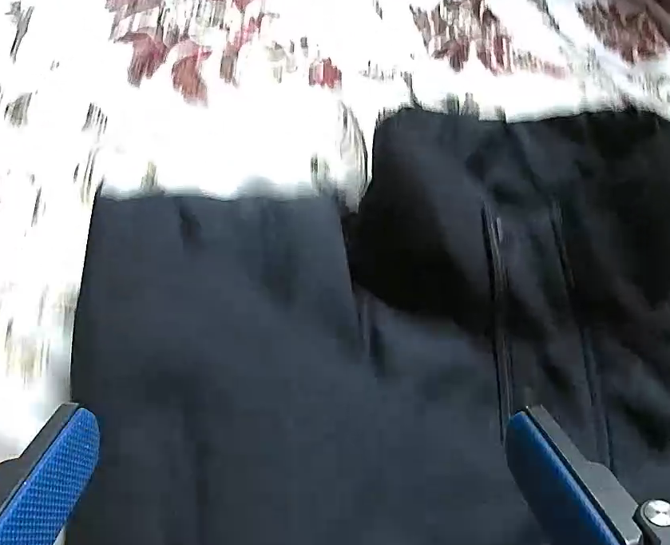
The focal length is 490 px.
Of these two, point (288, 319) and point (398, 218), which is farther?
point (398, 218)

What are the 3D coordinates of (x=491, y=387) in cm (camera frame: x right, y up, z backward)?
(7.6, -5.6, -22.7)

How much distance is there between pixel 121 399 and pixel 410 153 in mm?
184

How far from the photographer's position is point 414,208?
25.0 centimetres

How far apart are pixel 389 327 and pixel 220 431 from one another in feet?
0.344

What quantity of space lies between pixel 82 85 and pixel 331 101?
164 millimetres

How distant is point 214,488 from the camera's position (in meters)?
0.146

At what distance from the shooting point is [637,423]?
0.211 meters

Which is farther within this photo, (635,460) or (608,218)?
(608,218)

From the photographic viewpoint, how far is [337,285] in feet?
0.768

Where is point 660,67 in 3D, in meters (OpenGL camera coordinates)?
(0.404, 0.246, -0.472)

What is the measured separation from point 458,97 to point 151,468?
1.170 feet

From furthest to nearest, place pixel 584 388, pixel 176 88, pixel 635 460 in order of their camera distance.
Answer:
pixel 176 88
pixel 584 388
pixel 635 460

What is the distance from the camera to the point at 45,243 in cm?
21.4

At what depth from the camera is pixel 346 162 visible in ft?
1.029

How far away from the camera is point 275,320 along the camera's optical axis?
7.99 inches

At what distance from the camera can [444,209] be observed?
0.250 m

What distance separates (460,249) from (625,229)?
9.8 centimetres

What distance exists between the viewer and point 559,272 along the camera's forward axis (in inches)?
10.02

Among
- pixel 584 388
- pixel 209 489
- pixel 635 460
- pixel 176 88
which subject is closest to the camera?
pixel 209 489

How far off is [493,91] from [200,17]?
0.242 m

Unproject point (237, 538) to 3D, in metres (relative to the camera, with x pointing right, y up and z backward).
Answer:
(-0.029, -0.084, -0.138)
